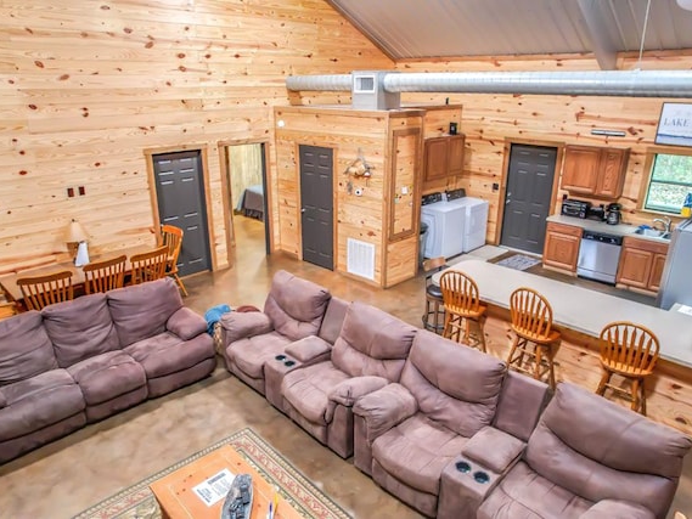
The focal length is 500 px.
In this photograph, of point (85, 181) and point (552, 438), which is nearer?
point (552, 438)

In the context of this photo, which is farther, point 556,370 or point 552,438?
point 556,370

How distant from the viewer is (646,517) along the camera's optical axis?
9.37ft

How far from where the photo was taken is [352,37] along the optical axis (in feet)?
29.6

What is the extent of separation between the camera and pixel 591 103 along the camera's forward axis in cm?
763

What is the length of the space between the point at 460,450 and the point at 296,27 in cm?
708

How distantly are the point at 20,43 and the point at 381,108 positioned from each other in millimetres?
4439

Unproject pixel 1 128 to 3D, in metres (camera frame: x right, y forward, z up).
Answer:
(-4.00, 5.77, 1.53)

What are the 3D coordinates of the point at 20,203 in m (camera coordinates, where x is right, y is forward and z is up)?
(-3.98, 6.07, 0.68)

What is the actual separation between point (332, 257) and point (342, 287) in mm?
743

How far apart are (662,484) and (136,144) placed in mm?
6815

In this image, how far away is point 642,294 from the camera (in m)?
7.30

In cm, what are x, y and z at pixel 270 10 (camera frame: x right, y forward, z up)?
(-117, 772, 386)

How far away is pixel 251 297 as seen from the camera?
7.20 m

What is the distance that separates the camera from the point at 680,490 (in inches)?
150

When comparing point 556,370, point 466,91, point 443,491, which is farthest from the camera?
point 466,91

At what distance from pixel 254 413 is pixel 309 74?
5.98 m

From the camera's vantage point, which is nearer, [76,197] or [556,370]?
[556,370]

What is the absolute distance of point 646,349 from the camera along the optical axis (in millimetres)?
3958

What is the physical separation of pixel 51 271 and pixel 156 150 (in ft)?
7.04

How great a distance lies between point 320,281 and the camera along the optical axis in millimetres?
7853

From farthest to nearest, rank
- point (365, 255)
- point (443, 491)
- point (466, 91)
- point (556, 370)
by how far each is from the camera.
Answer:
point (365, 255), point (466, 91), point (556, 370), point (443, 491)

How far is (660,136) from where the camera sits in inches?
276
